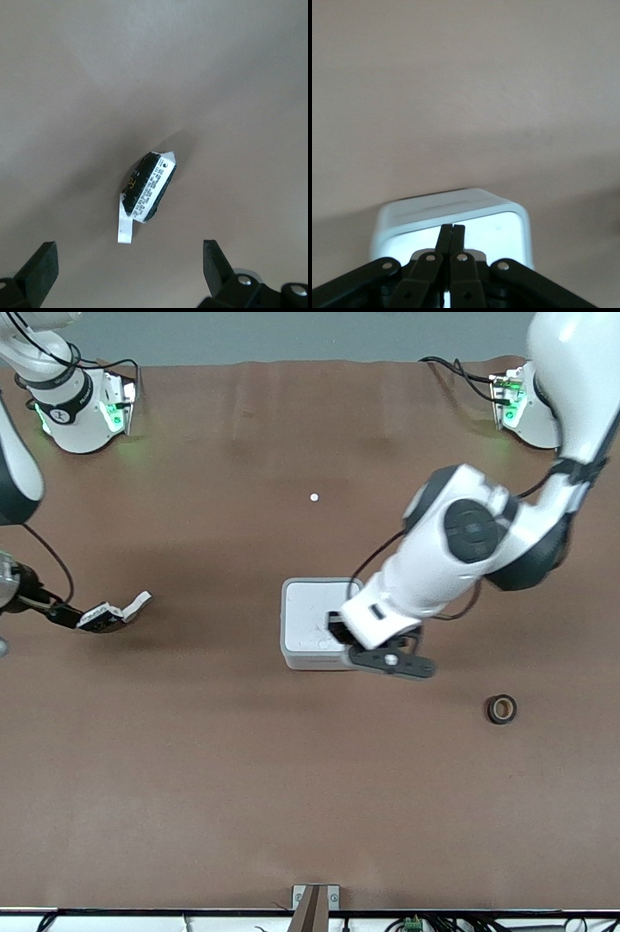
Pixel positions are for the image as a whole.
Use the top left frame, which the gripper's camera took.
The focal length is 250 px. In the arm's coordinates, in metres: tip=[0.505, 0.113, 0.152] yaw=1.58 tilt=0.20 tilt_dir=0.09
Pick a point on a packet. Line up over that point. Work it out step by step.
Packet: at (148, 186)
Going straight down, the gripper lands at: (134, 169)
Gap right in the picture ~ 0.015 m
Gap up in the picture ~ -0.011 m
Picture right, in the arm's axes = (cos(yaw), sin(yaw)) = (cos(1.58), sin(1.58)) = (-0.009, 1.000)
Picture up, in the arm's axes = (-sin(yaw), cos(yaw)) = (-1.000, -0.009)
Move = gap right * picture right + gap up * picture up = 0.015 * (-0.009, 1.000) + (-0.011) * (-1.000, -0.009) = (0.011, 0.015) m
Goal = tip + move = (0.505, 0.113) + (0.011, 0.015) = (0.516, 0.128) m
Distance to move = sqrt(0.011**2 + 0.015**2) = 0.019 m
Lined up before moving (within 0.02 m)? 0.019 < 0.02, so yes
